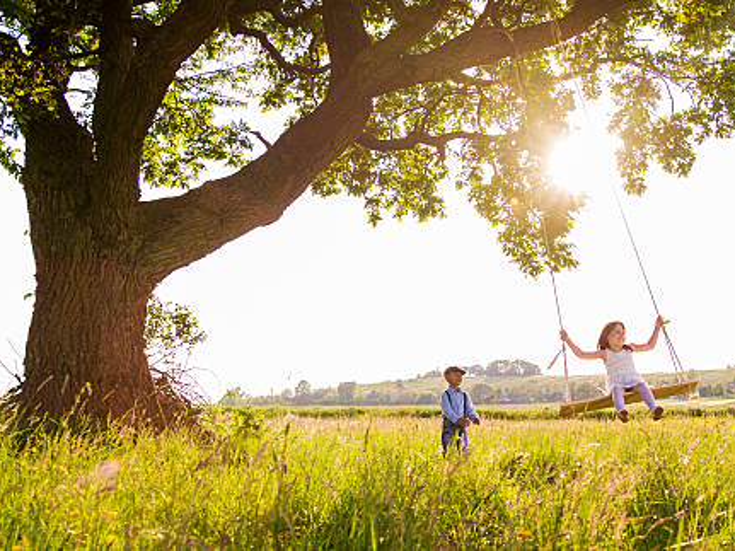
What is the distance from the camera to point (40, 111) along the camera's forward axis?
8307 mm

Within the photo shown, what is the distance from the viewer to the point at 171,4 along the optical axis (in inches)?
487

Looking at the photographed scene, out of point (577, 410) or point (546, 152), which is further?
point (546, 152)

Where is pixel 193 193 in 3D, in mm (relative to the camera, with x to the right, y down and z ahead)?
(-2471, -1171, 8630)

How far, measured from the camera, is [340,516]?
345cm

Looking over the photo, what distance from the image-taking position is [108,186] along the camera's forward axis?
325 inches

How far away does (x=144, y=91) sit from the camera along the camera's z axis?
8.57 metres

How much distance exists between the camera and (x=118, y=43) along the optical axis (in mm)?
8890

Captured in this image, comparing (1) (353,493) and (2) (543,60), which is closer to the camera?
(1) (353,493)

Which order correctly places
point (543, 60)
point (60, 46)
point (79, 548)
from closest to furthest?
point (79, 548)
point (60, 46)
point (543, 60)

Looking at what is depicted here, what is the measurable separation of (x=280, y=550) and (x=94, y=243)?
628 centimetres

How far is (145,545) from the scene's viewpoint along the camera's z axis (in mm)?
2967

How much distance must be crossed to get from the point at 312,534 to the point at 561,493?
1.59 metres

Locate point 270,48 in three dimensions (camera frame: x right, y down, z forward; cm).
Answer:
(-196, -463, 1220)

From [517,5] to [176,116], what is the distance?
7473 millimetres

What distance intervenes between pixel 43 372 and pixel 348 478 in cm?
524

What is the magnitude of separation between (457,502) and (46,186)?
717cm

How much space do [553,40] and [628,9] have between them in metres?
3.20

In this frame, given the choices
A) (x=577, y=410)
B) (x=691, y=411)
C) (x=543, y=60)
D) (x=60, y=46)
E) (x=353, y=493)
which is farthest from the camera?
(x=691, y=411)

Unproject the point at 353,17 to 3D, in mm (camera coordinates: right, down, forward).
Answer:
(-198, -4013, 9224)

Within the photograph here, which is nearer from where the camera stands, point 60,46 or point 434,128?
point 60,46

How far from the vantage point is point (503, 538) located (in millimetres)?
3290

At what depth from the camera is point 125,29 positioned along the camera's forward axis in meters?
9.00
